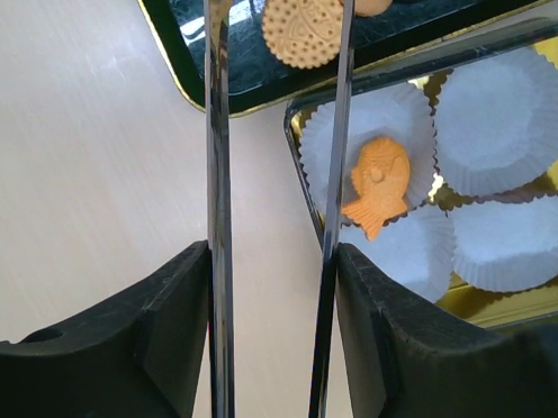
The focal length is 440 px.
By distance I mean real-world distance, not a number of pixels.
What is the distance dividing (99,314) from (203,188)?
217mm

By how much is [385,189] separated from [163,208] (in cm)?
15.1

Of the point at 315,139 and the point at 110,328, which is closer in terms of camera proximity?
the point at 110,328

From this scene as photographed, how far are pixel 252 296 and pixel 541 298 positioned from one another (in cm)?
20.1

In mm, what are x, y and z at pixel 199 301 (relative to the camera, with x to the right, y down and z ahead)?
(-23, 27, 129)

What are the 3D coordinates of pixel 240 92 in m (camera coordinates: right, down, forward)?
(-0.024, -0.072, 0.270)

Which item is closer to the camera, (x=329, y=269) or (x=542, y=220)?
(x=329, y=269)

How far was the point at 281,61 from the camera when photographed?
0.858 feet

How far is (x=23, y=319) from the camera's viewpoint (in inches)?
13.80

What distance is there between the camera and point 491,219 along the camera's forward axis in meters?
0.295

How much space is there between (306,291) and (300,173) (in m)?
0.115

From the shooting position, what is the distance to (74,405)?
0.191ft

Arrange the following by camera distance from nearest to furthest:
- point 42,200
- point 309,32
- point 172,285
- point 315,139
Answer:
point 172,285, point 309,32, point 315,139, point 42,200

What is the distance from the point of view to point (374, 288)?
100 mm

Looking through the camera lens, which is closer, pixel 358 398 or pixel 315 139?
pixel 358 398

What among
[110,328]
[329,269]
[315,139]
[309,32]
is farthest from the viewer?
[315,139]

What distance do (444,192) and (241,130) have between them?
0.136 m

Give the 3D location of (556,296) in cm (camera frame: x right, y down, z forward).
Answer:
(18.3, 5.8, 28.4)

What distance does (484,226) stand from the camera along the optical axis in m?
0.297

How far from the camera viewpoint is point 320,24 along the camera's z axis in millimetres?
237

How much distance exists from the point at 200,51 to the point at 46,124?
0.114m

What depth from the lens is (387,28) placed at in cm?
25.3

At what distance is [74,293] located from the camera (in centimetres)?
33.9
